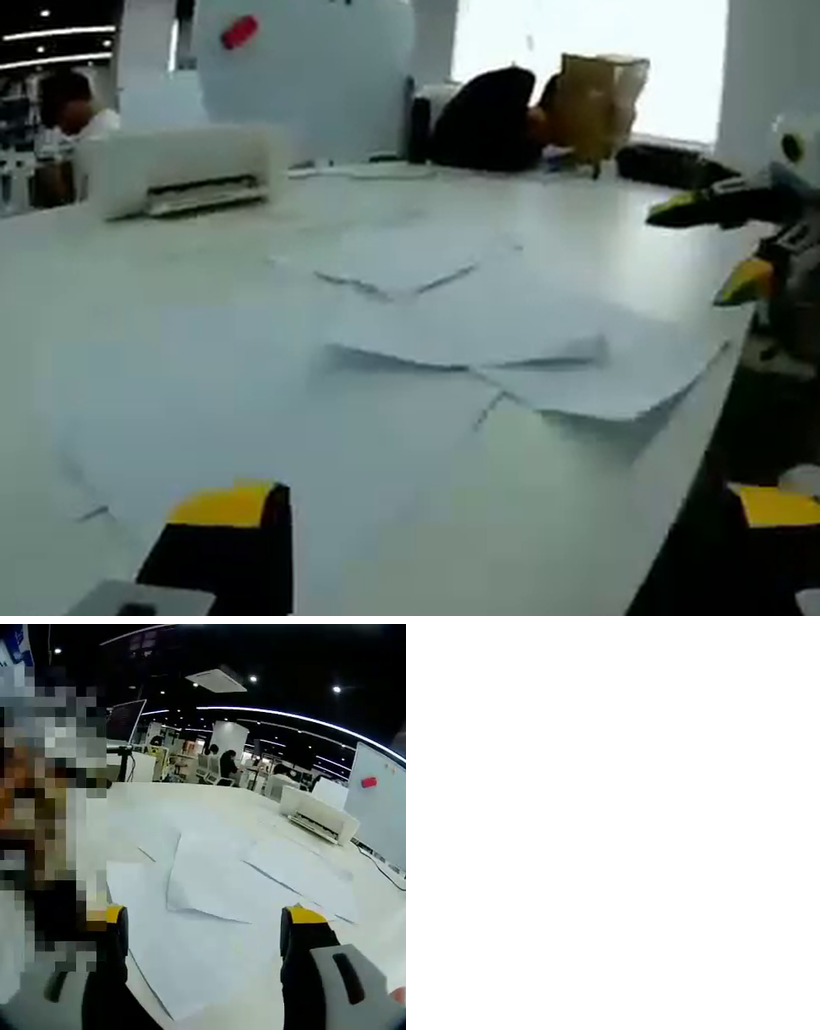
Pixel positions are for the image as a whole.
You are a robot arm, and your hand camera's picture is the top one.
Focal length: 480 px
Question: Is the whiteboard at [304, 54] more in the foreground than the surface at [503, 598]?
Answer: no

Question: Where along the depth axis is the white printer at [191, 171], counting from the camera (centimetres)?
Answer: 80.2 centimetres

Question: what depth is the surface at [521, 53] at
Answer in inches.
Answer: 101.0 inches

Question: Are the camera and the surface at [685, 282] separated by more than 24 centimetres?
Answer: yes

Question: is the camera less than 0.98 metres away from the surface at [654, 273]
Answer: yes

